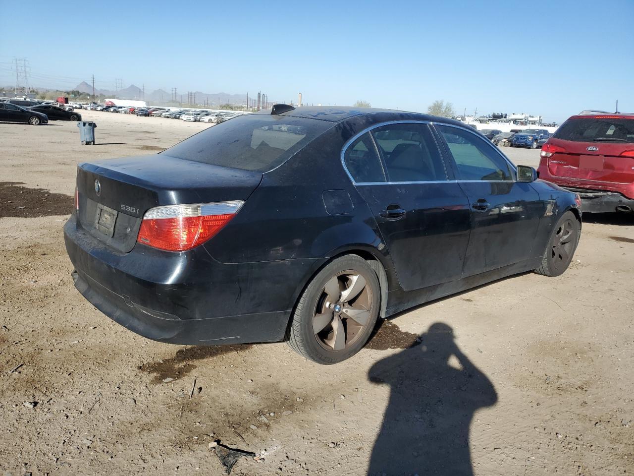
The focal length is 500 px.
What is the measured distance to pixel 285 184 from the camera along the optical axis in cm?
299

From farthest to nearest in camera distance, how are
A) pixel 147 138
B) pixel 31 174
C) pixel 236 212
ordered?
1. pixel 147 138
2. pixel 31 174
3. pixel 236 212

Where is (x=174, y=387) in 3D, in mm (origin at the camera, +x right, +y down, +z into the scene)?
(-876, 915, 3053)

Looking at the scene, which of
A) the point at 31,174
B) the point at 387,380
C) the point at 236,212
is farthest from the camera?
the point at 31,174

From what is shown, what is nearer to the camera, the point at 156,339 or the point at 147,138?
the point at 156,339

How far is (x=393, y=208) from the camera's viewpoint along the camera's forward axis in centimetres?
349

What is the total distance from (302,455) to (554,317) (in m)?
3.04

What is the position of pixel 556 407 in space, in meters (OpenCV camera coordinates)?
(1.49, 1.06, 3.11)

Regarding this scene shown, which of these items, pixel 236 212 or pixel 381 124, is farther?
pixel 381 124

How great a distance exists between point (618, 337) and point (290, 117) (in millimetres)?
3271

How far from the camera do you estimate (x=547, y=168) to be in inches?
340

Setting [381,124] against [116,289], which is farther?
[381,124]

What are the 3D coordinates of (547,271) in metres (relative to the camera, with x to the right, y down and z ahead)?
(2.53, 0.37, 5.47)

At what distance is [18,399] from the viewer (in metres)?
2.80

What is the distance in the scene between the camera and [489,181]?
4.42 meters

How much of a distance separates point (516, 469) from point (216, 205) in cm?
206

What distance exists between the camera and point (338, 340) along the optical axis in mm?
3379

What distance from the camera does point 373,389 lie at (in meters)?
3.16

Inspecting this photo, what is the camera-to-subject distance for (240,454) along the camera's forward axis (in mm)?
2494

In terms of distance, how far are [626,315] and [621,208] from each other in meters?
3.76

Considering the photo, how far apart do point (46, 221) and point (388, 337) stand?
514cm

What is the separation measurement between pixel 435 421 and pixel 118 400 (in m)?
1.83

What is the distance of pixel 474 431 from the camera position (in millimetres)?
2805
